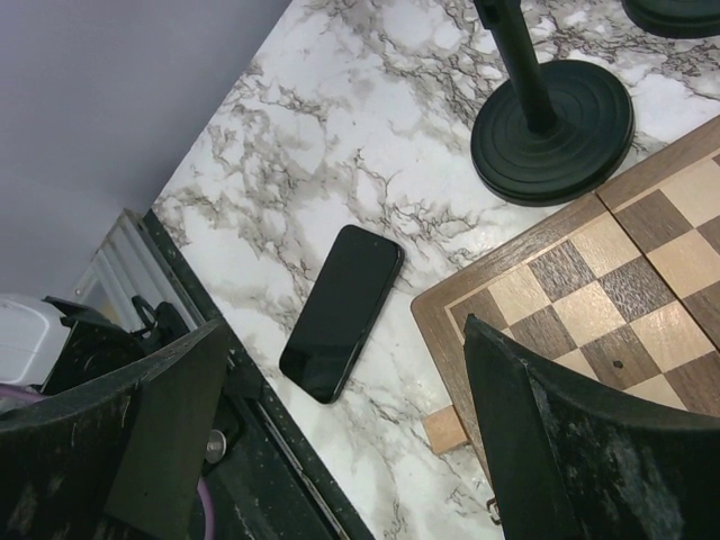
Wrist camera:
**Estimate how far point (x=276, y=350) lies from point (x=267, y=235) in the physical scene.
A: 8 centimetres
B: 26 centimetres
C: 18 centimetres
D: 12 centimetres**
D

**Depth to point (x=276, y=350), please.
A: 10 centimetres
B: 21 centimetres
C: 5 centimetres
D: 41 centimetres**
D

**How far from point (x=146, y=384) is point (x=279, y=338)?
A: 53 centimetres
B: 32 centimetres**
B

**Is the distance from the camera to point (x=60, y=439) greater than the distance to point (x=267, y=235)?
A: No
B: Yes**
A

**What's the z-distance of point (x=279, y=338) from the camera?
A: 42 centimetres
B: 87 centimetres**
A

**Checking: how far is point (x=678, y=320) from my camera right now?
A: 11 centimetres
B: 24 centimetres**
B

**which of point (x=393, y=62) and point (x=146, y=384) does the camera see from farther away
A: point (x=393, y=62)
B: point (x=146, y=384)**
A

**Point (x=60, y=439) to point (x=393, y=62), how far?
A: 74 centimetres
B: 44 centimetres**
B

